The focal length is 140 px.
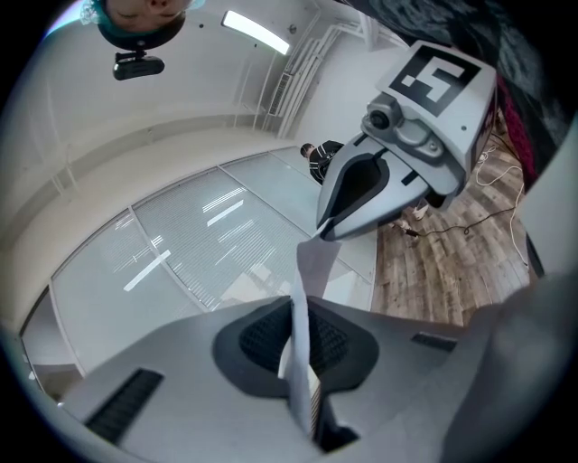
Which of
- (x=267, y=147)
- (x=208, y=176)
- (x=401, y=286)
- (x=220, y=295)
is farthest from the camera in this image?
(x=267, y=147)

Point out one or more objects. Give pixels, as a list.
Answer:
- sheet (297, 335)

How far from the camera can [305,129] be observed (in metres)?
2.373

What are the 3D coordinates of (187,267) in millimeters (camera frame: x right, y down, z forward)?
(-646, 224, 733)

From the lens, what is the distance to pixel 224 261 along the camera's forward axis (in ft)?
2.810

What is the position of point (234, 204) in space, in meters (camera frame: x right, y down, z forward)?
(-0.487, -0.239, 1.146)

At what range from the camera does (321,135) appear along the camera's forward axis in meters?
2.275

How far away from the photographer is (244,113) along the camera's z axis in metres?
1.890

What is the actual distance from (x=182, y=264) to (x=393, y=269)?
1717 millimetres

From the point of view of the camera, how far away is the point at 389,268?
3.793ft

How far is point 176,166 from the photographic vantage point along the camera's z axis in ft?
3.555

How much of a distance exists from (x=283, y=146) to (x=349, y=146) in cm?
264.0

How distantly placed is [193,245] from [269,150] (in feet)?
5.980

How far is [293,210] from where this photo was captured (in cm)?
138.8

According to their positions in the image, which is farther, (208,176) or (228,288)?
(208,176)

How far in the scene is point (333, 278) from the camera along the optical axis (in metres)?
1.103

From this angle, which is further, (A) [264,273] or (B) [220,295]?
(A) [264,273]

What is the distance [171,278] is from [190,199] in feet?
2.197
